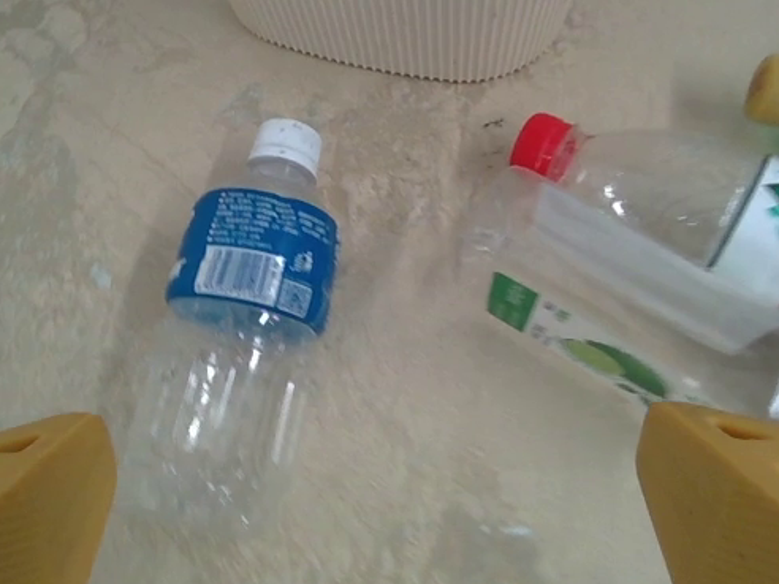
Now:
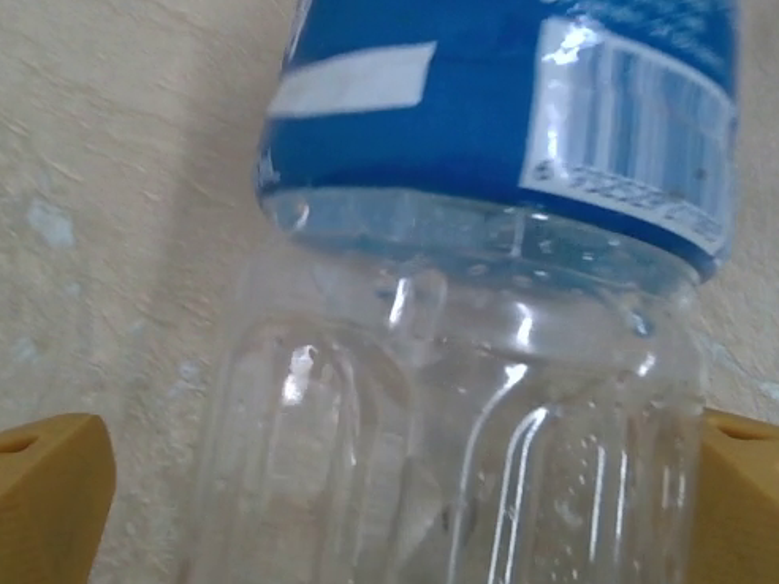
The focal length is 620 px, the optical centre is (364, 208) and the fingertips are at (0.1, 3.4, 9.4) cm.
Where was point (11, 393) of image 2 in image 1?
[60, 351]
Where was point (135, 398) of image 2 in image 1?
[119, 366]
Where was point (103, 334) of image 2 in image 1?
[112, 334]
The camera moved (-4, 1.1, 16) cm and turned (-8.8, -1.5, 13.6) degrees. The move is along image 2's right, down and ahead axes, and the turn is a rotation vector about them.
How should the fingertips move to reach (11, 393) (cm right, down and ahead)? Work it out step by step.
In image 1: (60, 351)
Lens distortion: small
With the camera's turn undone = (60, 351) rotated by (8.8, 1.5, -13.6) degrees = (118, 315)
Parallax in x = 118 - 11 = 107 px
Pixels from centre = 118 - 364 = -246 px
Depth = (focal length × move right - pixels from centre × move ahead) / parallax = (620 × (-4) - (-246) × 16) / 107 = (-2480 - (-3936)) / 107 = 1456 / 107 = 13.6 cm
Right of the camera = (x - centre x) × depth / focal length = (11 - 364) × 13.6 / 620 = -7.7 cm
Down from the camera = (y - centre y) × depth / focal length = (393 - 208) × 13.6 / 620 = 4.1 cm
From the fingertips = (right, down, depth) - fingertips = (-7.7, 4.1, 13.6) - (0.1, 3.4, 9.4) = (-7.8, 0.7, 4.2) cm
Between the fingers? no
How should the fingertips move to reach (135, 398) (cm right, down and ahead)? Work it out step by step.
In image 1: (119, 366)
Lens distortion: small
With the camera's turn undone = (119, 366) rotated by (8.8, 1.5, -13.6) degrees = (176, 316)
Parallax in y = 316 - 398 = -82 px
Pixels from centre = 316 - 208 = 108 px
Depth = (focal length × move down - pixels from centre × move ahead) / parallax = (620 × 1.1 - 108 × 16) / (-82) = (682 - 1728) / (-82) = -1046 / (-82) = 12.8 cm
Right of the camera = (x - centre x) × depth / focal length = (135 - 364) × 12.8 / 620 = -4.7 cm
Down from the camera = (y - centre y) × depth / focal length = (398 - 208) × 12.8 / 620 = 3.9 cm
From the fingertips = (right, down, depth) - fingertips = (-4.7, 3.9, 12.8) - (0.1, 3.4, 9.4) = (-4.8, 0.5, 3.4) cm
Between the fingers? no
